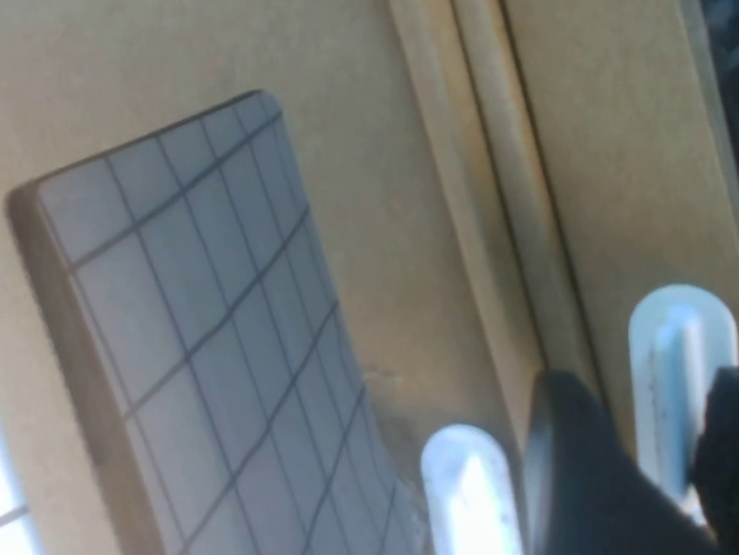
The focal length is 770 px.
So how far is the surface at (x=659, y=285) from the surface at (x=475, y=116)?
4.3 centimeters
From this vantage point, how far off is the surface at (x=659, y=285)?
13.5 centimeters
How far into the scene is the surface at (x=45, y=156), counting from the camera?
16.9 centimeters
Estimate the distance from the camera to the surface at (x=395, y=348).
15.2 centimeters
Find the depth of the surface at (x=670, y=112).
12.9 centimeters
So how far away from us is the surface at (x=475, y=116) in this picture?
13.8 centimeters
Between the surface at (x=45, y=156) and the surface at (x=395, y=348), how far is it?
8.9 centimeters
